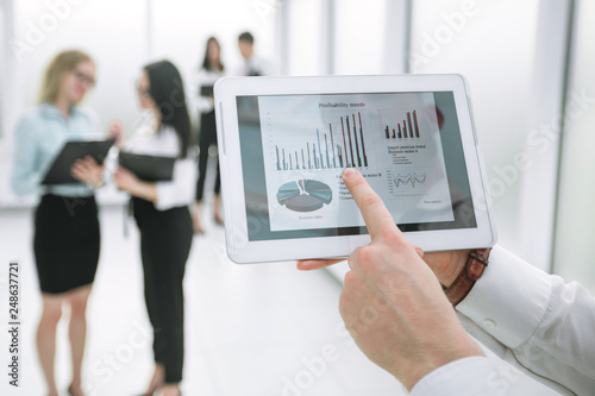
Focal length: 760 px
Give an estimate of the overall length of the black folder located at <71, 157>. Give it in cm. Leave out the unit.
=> 36
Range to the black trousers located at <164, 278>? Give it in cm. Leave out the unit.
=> 332
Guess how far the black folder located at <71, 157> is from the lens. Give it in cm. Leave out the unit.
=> 324
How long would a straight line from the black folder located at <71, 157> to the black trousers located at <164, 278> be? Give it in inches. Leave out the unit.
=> 26
